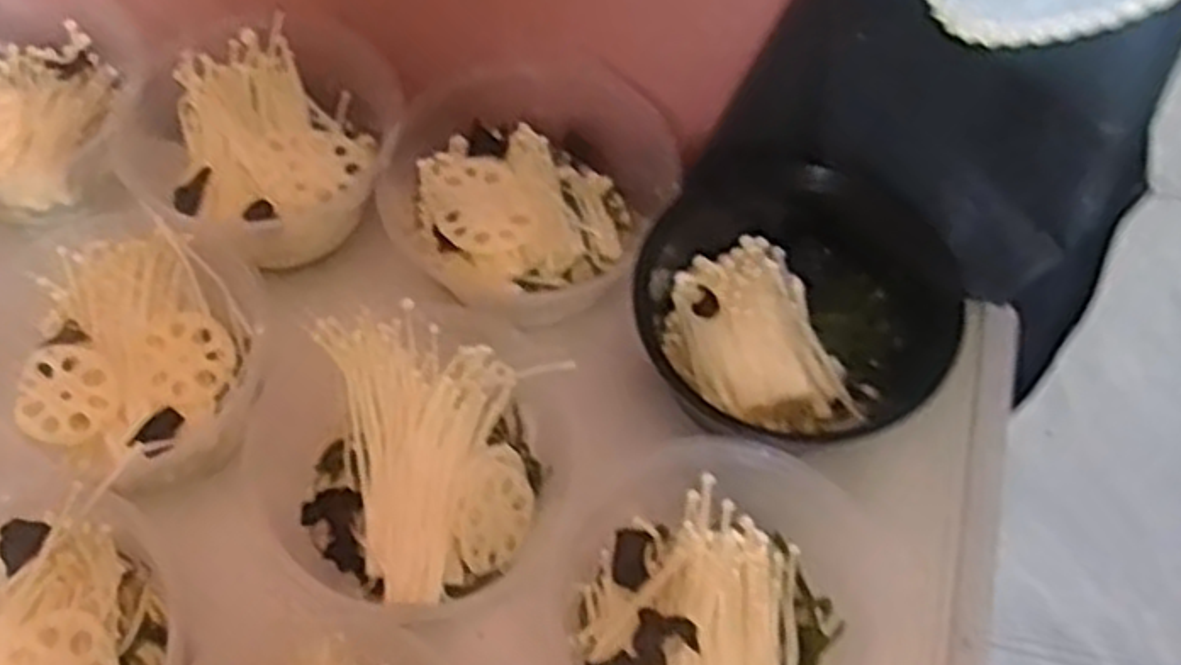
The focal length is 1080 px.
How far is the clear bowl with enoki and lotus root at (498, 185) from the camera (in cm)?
63.8
